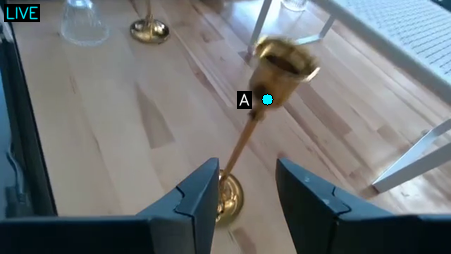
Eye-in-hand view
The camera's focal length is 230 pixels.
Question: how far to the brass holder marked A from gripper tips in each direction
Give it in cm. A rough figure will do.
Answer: right: 1 centimetre, then up: 3 centimetres, then forward: 2 centimetres

